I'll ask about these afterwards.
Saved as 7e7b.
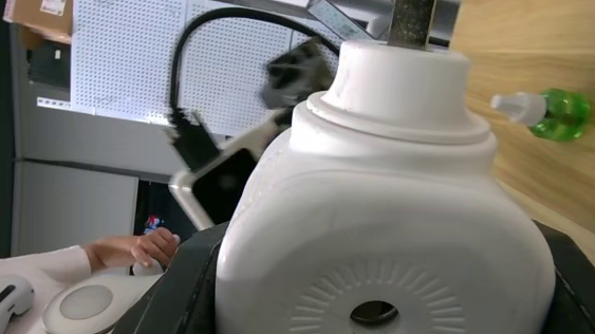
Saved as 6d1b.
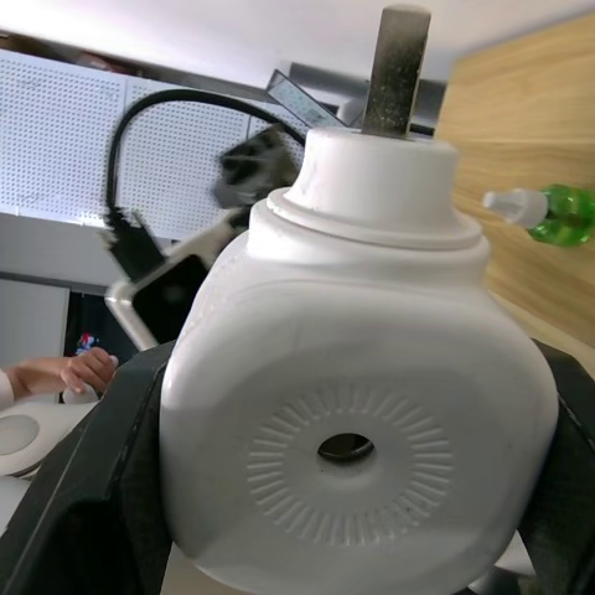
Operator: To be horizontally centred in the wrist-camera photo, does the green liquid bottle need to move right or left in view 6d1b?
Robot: left
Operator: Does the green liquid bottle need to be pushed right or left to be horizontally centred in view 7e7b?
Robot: left
